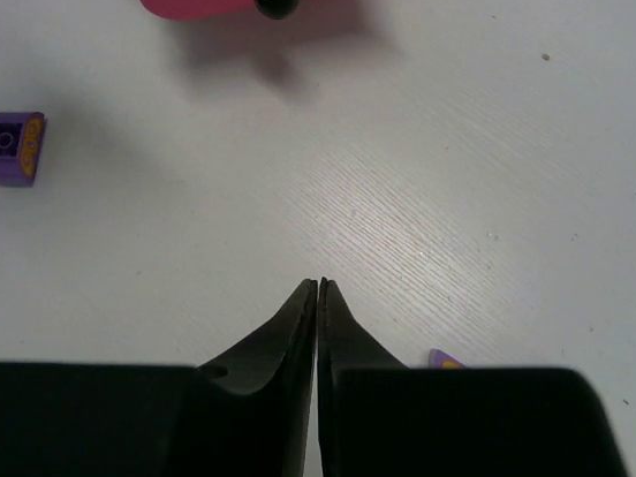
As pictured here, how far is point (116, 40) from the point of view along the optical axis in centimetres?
40.5

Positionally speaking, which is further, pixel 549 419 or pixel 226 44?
pixel 226 44

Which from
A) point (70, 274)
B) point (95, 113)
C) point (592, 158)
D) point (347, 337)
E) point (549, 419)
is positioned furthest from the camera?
point (95, 113)

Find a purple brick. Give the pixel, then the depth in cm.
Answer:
(444, 358), 28.8 cm

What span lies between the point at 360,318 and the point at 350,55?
0.217 m

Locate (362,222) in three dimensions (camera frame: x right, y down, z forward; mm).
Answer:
(34, -12, 344)

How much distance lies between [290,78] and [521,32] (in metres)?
0.195

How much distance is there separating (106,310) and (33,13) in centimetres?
28.7

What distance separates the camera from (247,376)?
7.4 cm

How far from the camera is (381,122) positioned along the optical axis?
0.360 metres

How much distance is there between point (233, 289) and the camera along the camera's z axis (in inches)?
13.53

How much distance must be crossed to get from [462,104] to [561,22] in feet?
0.367

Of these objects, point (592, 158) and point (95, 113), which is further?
point (95, 113)

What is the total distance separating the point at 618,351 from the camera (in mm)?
303

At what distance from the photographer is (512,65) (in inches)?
14.11

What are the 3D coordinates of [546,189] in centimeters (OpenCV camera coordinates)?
(17.4, -3.7, 33.3)

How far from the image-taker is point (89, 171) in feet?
1.244

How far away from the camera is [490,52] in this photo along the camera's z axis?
36.3 centimetres
